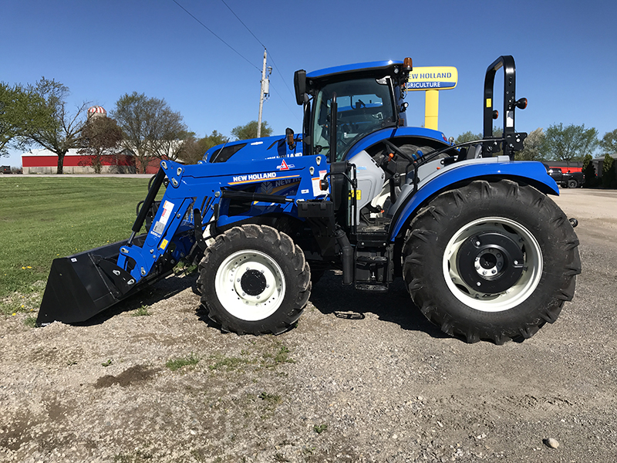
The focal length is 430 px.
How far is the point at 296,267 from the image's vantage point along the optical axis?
3.72 metres

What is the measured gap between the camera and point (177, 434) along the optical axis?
2.48 meters

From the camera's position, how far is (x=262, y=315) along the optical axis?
3865mm

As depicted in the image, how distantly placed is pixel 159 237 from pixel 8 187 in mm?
23227

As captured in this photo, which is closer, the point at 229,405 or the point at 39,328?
the point at 229,405

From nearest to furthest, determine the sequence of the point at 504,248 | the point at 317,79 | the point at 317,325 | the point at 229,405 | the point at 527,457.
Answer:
the point at 527,457
the point at 229,405
the point at 504,248
the point at 317,325
the point at 317,79

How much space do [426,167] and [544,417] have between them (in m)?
2.60

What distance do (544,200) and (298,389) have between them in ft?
7.88

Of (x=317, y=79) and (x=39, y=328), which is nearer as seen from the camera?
(x=39, y=328)

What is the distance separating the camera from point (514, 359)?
3293mm

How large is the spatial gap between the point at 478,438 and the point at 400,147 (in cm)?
305

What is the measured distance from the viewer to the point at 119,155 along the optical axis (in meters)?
56.3

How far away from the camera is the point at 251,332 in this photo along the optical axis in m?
3.84

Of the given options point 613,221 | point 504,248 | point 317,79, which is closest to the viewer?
point 504,248

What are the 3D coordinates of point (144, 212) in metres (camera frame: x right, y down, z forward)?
(-1.64, -0.19, 4.31)

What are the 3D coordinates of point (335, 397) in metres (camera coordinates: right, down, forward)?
(0.18, 1.10, 2.85)

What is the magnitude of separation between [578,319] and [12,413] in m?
4.67

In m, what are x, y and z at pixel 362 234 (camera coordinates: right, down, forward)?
(0.49, 0.03, 3.91)

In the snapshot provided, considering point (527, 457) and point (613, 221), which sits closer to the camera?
point (527, 457)

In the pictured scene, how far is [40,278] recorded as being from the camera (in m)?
5.84

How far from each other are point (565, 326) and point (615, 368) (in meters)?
0.83

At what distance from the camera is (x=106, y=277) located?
4133 mm

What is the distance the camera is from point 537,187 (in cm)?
375
